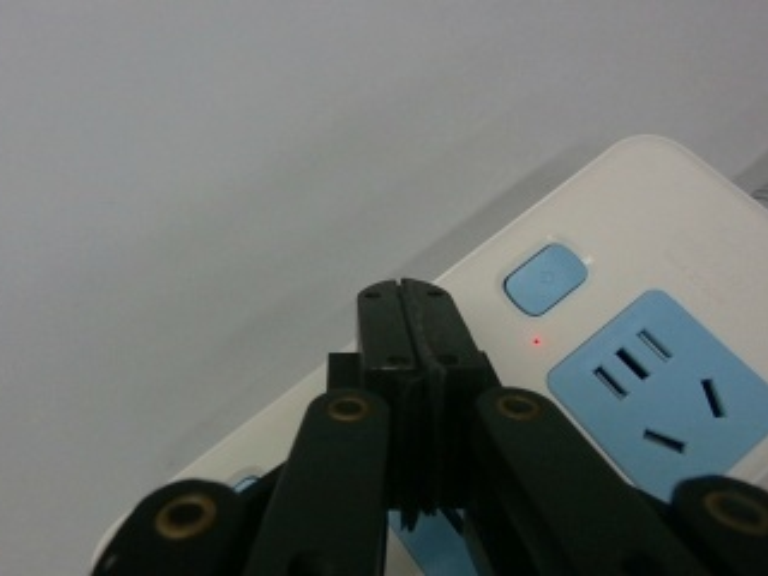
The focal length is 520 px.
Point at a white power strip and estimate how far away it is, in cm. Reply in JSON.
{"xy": [692, 241], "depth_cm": 12.0}
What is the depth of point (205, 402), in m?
0.147
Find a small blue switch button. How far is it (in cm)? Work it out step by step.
Location: (548, 282)
Edges: (513, 304), (575, 254)
Size in pixels = sqrt((575 - 513)**2 + (304 - 254)**2) = 80 px
True size ~ 1.9 cm
Depth = focal length * true size / size in pixels = 520 * 1.9 / 80 = 12.3 cm
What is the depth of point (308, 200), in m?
0.169
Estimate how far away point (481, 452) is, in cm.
7.0
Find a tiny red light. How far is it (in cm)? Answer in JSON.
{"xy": [536, 342], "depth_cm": 11.4}
